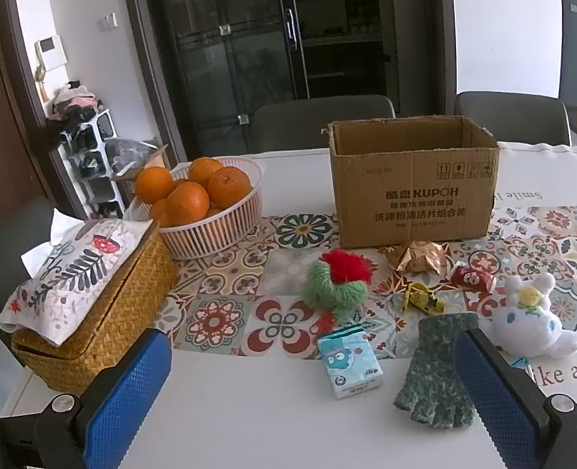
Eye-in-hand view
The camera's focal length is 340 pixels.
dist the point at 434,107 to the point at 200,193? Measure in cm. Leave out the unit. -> 160.8
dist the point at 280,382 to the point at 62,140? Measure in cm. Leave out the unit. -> 191.7
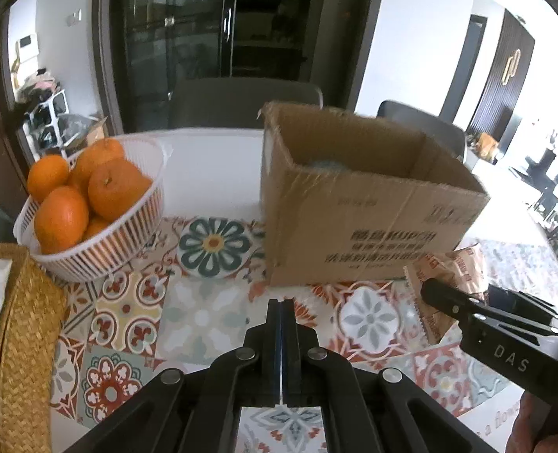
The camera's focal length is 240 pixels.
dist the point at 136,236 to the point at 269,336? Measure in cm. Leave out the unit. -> 23.7
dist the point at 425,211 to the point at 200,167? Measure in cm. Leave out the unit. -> 36.3
